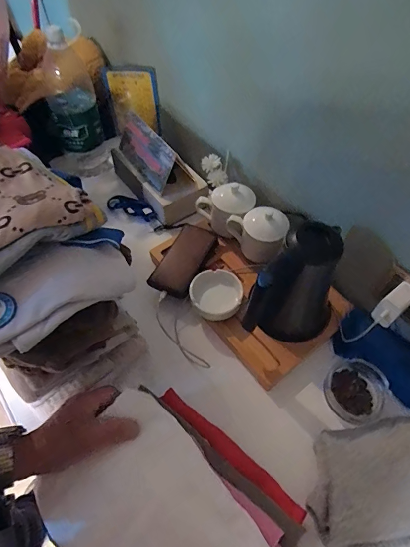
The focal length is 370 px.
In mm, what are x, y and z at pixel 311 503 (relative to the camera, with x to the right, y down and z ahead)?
(152, 329, 525)

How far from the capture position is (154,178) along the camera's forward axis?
32.81 inches

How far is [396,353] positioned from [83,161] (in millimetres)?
831

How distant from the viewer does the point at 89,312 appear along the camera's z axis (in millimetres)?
477

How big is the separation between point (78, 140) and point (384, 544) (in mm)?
965

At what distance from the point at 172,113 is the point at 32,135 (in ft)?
1.244

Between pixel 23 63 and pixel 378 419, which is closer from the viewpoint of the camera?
pixel 378 419

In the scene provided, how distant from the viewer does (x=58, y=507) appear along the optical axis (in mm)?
440

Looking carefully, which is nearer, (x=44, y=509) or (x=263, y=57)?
(x=44, y=509)

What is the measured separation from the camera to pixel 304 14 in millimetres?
688

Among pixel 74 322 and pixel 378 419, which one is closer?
pixel 74 322

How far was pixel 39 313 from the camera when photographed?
42.8 cm

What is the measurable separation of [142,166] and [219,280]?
336 millimetres

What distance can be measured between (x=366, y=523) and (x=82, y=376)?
0.460 meters

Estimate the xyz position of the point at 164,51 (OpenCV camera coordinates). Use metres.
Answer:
(-0.098, -0.528, 0.877)

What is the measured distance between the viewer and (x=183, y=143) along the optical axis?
109.8 centimetres

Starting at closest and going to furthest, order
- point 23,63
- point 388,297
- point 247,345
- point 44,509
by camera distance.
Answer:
point 44,509, point 388,297, point 247,345, point 23,63

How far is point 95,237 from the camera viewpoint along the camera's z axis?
0.509m

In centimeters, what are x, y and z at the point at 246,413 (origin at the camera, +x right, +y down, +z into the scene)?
(7.2, 24.4, 64.0)

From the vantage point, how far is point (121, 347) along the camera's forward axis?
64.5 centimetres

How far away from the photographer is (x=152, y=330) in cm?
68.8

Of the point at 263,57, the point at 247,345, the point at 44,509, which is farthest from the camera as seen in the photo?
the point at 263,57

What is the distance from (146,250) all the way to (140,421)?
0.409 meters
